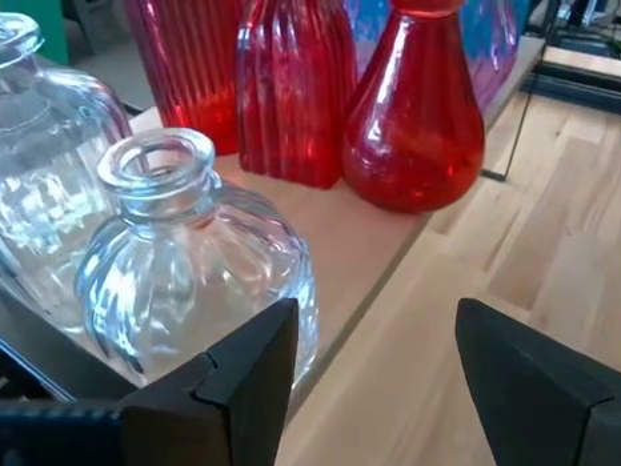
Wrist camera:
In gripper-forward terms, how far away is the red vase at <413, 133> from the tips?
Around 3.5 in forward.
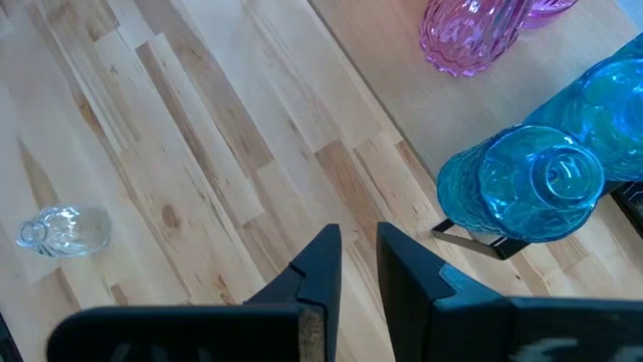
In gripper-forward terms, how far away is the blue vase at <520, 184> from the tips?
Around 1.7 in forward.
